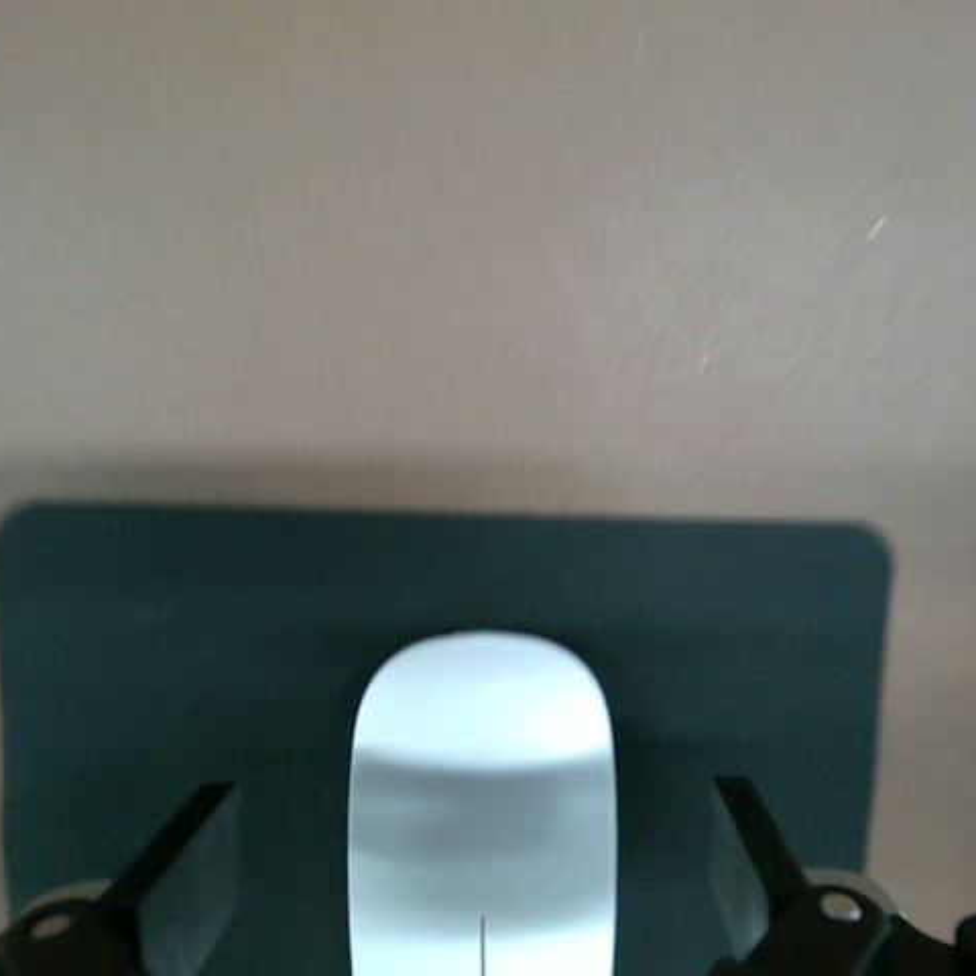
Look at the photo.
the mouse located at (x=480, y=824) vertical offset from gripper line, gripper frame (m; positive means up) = -0.01
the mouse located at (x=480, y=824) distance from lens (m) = 0.17
